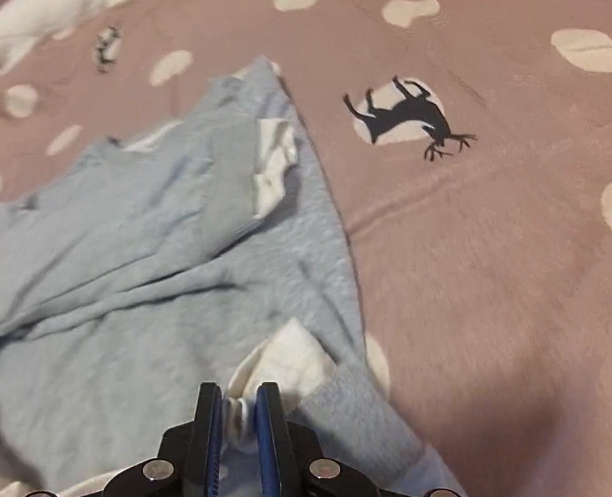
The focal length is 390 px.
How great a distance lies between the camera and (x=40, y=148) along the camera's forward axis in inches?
20.46

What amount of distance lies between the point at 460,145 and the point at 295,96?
0.509ft

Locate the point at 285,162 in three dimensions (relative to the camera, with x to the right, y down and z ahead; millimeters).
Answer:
(-11, -51, 232)

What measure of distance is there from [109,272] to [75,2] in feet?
2.326

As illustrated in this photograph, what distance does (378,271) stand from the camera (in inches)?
7.56

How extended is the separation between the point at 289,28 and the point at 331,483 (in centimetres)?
46.3

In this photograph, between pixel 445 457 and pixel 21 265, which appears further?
pixel 21 265

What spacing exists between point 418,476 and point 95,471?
0.515 ft

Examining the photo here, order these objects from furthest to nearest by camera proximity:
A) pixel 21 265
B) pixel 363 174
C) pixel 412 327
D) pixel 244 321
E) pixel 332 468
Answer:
1. pixel 21 265
2. pixel 363 174
3. pixel 244 321
4. pixel 412 327
5. pixel 332 468

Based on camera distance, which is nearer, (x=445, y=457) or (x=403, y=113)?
(x=445, y=457)

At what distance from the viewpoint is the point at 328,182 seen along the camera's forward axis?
241 millimetres

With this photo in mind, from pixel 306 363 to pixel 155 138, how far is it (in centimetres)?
29.9

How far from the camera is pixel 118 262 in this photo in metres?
0.230

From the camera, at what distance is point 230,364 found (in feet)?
0.581

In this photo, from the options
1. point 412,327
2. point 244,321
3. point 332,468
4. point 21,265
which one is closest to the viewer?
point 332,468

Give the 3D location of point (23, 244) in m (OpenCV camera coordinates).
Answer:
(-0.243, -0.010, 0.278)

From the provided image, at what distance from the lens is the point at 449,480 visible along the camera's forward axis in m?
0.120

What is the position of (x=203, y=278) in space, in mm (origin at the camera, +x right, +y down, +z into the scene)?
(-56, 16, 210)

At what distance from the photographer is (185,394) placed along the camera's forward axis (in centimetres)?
17.1

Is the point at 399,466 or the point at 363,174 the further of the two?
the point at 363,174

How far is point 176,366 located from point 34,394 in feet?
0.421

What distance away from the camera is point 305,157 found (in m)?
0.251

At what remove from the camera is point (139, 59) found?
50.9 centimetres
